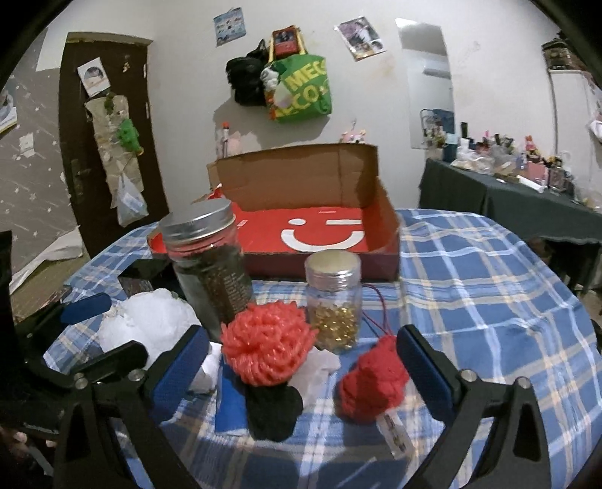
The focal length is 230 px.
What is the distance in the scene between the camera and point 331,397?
0.483 feet

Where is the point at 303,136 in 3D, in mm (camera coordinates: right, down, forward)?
(12, -717, 1189)

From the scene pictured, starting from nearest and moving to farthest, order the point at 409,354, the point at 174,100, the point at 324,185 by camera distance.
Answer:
1. the point at 409,354
2. the point at 324,185
3. the point at 174,100

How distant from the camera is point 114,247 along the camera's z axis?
47.1 centimetres

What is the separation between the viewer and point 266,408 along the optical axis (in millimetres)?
116

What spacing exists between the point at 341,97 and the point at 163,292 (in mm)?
1321

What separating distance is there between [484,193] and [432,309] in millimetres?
654

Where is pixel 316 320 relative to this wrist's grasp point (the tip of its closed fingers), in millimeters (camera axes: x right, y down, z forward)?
(11, 10, 49)

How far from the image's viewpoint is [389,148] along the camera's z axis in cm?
113.3

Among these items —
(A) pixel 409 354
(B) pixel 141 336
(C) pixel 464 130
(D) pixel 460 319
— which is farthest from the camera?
(C) pixel 464 130

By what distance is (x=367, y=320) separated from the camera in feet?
0.686

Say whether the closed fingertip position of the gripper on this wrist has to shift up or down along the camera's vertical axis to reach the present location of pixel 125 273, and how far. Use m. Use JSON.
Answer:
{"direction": "up", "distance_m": 0.022}

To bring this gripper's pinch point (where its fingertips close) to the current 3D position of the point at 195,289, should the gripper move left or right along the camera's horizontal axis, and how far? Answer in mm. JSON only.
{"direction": "left", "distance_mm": 78}

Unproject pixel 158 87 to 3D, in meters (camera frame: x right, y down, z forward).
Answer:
(-1.050, -1.271, 1.074)

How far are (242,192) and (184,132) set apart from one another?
1.241 metres

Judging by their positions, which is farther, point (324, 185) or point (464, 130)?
point (464, 130)

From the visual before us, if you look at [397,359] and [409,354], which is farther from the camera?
[397,359]

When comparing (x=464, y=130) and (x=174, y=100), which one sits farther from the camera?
(x=174, y=100)

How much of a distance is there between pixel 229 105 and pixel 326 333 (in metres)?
1.472

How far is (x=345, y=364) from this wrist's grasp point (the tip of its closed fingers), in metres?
0.072

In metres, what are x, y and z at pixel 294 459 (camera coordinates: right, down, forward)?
(-0.005, 0.126, 0.107)

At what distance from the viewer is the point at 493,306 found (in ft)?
0.622

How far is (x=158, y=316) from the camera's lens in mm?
132

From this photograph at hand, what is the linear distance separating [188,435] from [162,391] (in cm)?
10.7

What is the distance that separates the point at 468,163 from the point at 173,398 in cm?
120.2

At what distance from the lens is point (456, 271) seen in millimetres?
253

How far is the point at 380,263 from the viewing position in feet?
0.787
